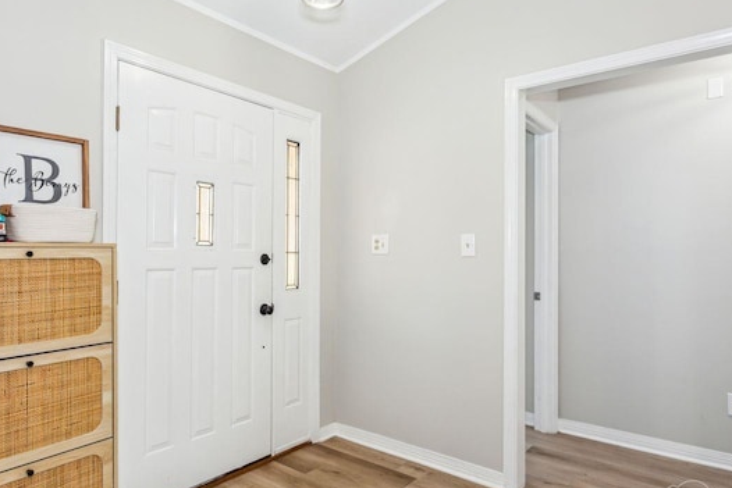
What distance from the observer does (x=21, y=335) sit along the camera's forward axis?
4.96 feet

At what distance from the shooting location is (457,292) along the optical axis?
2693 millimetres

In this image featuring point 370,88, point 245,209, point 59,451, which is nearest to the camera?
point 59,451

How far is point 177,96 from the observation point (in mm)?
2311

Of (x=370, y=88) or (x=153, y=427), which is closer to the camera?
(x=153, y=427)

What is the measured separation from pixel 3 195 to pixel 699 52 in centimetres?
280

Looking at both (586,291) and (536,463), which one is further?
(586,291)

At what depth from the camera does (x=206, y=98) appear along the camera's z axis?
2.44 metres

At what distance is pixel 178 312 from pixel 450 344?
4.80ft

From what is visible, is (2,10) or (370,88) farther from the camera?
(370,88)

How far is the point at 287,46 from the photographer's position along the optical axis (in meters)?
2.89

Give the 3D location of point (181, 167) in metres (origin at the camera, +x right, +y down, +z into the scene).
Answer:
(-0.90, -0.37, 2.31)

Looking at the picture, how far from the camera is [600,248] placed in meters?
3.28

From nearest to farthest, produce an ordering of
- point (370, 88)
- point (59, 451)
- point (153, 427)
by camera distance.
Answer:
point (59, 451) < point (153, 427) < point (370, 88)

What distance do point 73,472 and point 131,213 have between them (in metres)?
1.07

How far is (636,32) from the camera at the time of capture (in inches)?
87.7

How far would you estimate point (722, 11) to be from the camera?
2.05m

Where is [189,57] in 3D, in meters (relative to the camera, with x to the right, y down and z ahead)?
(-0.87, -0.92, 2.37)

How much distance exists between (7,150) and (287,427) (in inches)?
80.0

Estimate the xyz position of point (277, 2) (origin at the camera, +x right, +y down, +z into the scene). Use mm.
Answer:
(-466, -1265, 2541)

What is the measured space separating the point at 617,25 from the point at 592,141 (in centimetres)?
116

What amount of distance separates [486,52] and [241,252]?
1698mm

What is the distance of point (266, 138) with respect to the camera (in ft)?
9.04
